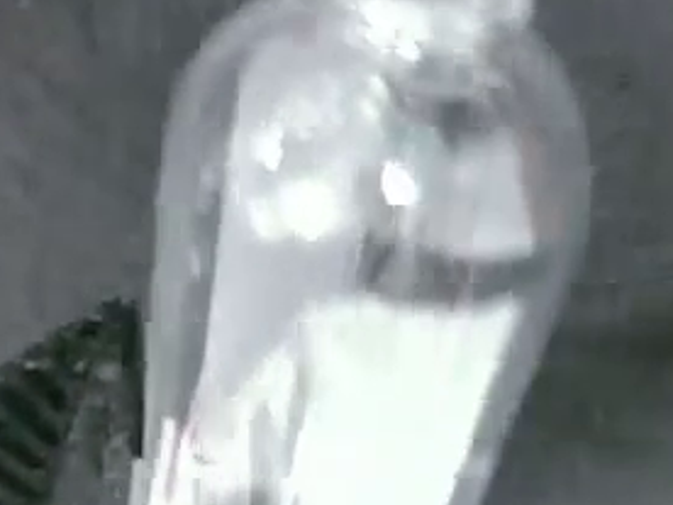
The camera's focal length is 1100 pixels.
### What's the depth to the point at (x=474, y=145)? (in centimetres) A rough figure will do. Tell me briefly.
12 centimetres.

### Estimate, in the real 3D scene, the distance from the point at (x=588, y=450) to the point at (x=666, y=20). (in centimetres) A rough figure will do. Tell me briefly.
About 7 centimetres, straight-line.

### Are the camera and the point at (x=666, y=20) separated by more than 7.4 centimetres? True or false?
true

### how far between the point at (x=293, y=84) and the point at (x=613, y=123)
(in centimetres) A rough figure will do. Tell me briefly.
Best guess: 4 centimetres.

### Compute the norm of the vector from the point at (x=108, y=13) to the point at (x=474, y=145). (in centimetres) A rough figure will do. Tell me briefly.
I get 4 centimetres.

